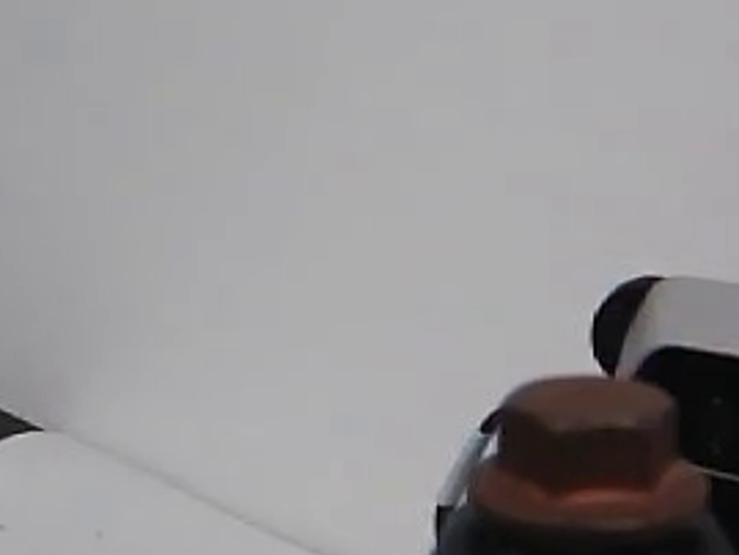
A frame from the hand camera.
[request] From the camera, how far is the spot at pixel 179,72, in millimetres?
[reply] I'd estimate 811mm.
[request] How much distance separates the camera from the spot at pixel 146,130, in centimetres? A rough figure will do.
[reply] About 83cm.
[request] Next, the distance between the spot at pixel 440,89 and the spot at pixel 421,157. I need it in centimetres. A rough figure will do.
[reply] Around 4cm, point to point.
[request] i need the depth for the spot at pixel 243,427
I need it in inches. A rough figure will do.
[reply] Roughly 34in from the viewpoint.
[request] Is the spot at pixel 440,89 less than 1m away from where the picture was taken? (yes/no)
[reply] yes
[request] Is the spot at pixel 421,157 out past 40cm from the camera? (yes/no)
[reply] yes
